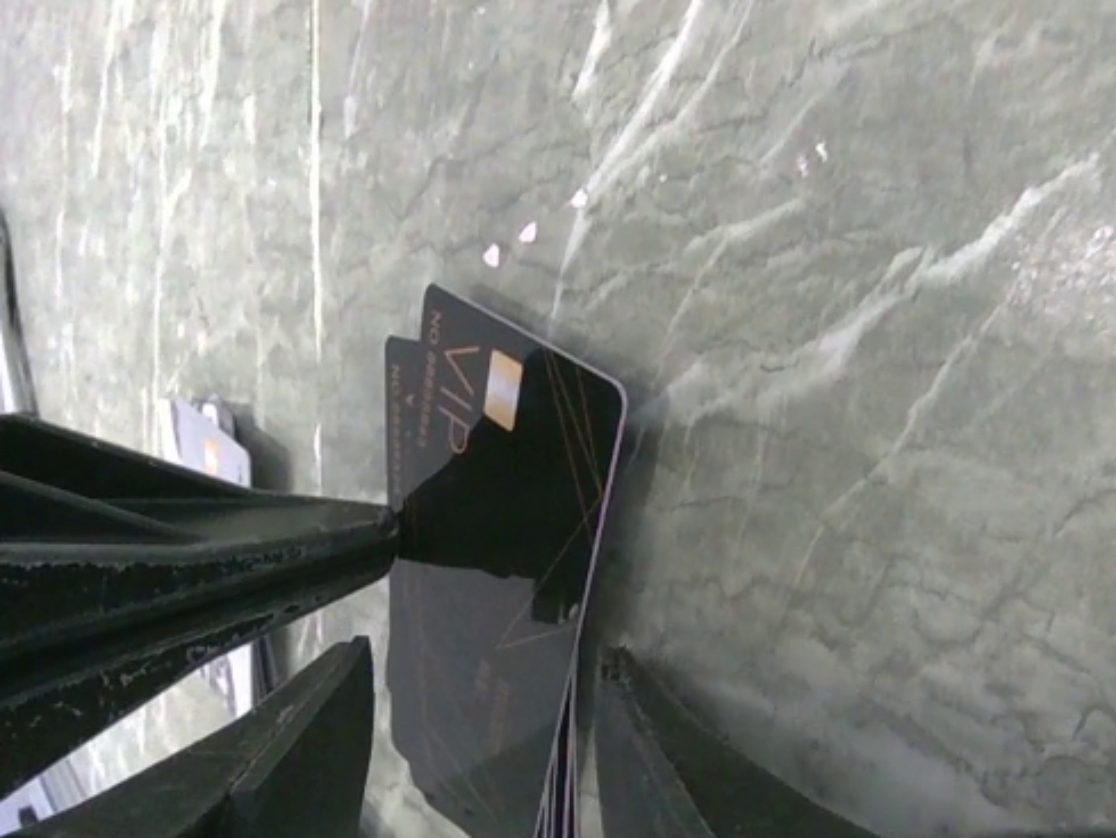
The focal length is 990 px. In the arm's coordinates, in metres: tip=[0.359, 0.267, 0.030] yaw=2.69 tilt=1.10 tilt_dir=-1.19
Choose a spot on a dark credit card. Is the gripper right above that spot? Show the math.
Dark credit card: pixel (504, 411)
Spot straight below the gripper: (564, 646)
Offset right in the picture ≈ -0.014 m
Offset up in the picture ≈ 0.036 m
Picture right, in the arm's axes = (cos(yaw), sin(yaw)) = (cos(2.69), sin(2.69)) = (-0.900, 0.436)
Picture up, in the arm's axes = (-sin(yaw), cos(yaw)) = (-0.436, -0.900)
Move = offset right · picture right + offset up · picture up = -0.014 · (-0.900, 0.436) + 0.036 · (-0.436, -0.900) = (-0.003, -0.039) m
Goal = tip + move = (0.359, 0.267) + (-0.003, -0.039) = (0.356, 0.228) m
Length of the move = √((-0.003)² + (-0.039)²) = 0.039 m
Lined up (within 0.02 m)? 0.039 ≥ 0.02, so no
